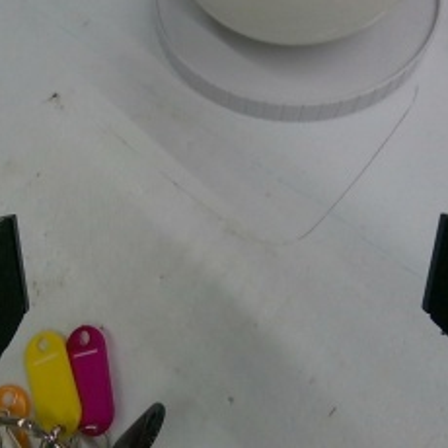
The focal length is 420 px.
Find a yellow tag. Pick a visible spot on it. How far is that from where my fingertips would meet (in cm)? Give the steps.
Where the fingertips would meet: at (212, 245), depth ≈ 11.2 cm
Yellow tag: at (53, 392), depth ≈ 19.3 cm
Ahead = object depth − fingertip depth = 19.3 − 11.2 = 8.1 cm
Right of the fingertips ≈ -6.6 cm
Down from the fingertips ≈ 7.3 cm
Total distance = √(ahead² + right² + down²) = √(8.1² + (-6.6)² + 7.3²) = 12.7 cm
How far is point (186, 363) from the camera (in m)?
0.197
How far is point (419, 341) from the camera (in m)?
0.193
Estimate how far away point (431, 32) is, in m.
0.234
